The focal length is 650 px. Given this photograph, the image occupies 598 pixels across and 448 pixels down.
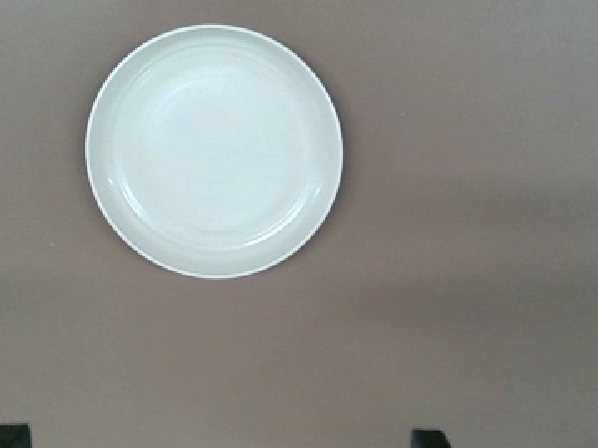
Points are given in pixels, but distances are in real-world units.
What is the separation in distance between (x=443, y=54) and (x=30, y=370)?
0.441 m

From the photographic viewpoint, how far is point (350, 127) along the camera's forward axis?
518mm

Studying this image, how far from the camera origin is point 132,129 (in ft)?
1.650

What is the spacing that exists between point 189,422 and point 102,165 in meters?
0.246

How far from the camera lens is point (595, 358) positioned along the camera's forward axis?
23.00 inches

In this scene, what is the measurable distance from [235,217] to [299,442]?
22.1 cm

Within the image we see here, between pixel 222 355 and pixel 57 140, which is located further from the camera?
pixel 222 355

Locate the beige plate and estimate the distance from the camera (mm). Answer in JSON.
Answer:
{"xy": [212, 154], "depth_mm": 514}

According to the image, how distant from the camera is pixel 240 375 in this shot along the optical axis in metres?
0.572

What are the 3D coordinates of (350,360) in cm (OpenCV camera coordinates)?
(4.5, 12.0, 57.3)

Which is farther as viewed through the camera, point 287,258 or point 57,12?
point 287,258

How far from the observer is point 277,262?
52.3 cm

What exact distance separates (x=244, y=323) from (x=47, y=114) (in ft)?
0.781

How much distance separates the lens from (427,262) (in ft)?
1.810

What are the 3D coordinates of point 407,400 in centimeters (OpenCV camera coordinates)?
(9.6, 15.8, 58.6)

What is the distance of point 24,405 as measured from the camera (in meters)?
0.570

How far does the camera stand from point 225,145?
0.513 metres
